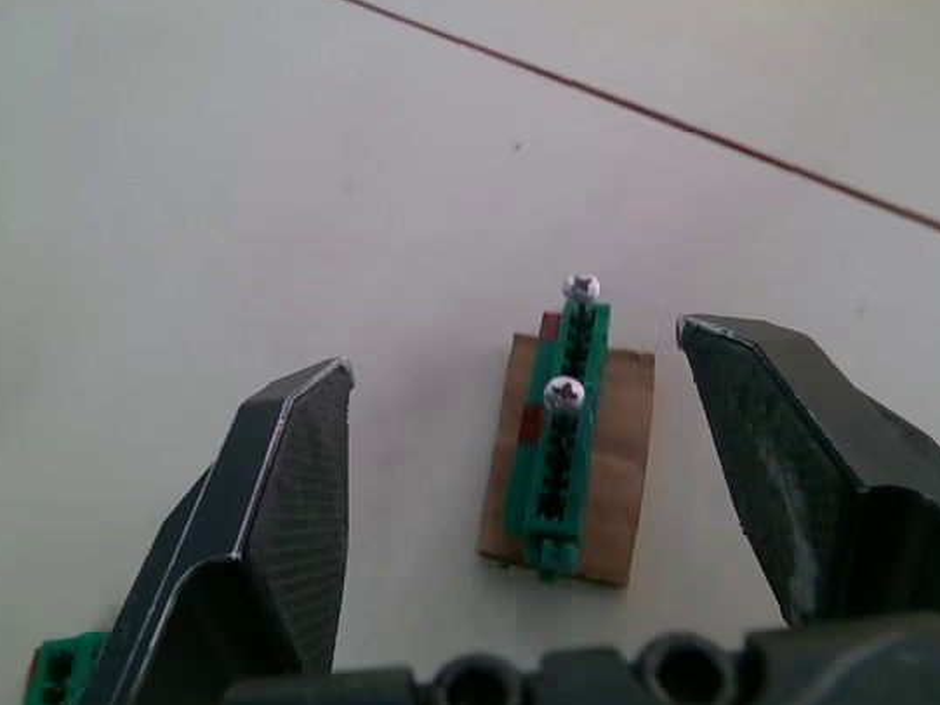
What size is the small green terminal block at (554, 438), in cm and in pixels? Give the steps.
True size ≈ 4.8 cm
Edges: (537, 571), (572, 301)
Size in the image = sqrt((572 - 537)^2 + (571 - 301)^2) = 272 px
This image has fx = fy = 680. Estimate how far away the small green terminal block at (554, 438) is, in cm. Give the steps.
Depth = focal length * true size / size in the image = 680 * 4.8 / 272 = 12.0 cm
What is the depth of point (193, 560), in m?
0.062
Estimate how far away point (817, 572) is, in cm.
6.7
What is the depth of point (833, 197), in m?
0.160
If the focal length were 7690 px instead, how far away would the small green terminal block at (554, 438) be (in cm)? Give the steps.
Depth = focal length * true size / size in the image = 7690 * 4.8 / 272 = 135.7 cm
